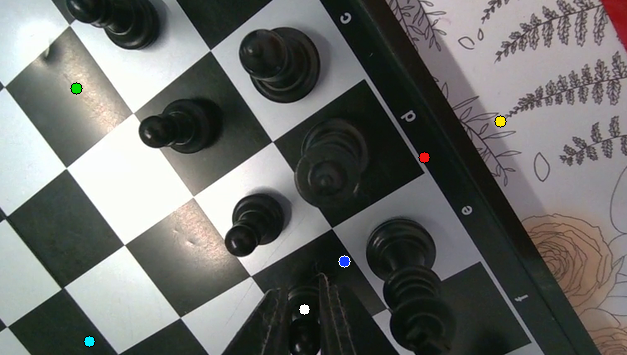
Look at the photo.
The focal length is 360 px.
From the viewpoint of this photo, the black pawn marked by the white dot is 0.096 m away.
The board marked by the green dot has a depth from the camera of 0.108 m.
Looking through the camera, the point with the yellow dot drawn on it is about 0.112 m away.
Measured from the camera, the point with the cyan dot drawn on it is 0.128 m away.
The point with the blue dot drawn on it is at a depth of 0.111 m.
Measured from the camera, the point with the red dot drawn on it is 0.101 m away.
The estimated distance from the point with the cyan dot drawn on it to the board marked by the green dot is 0.092 m.
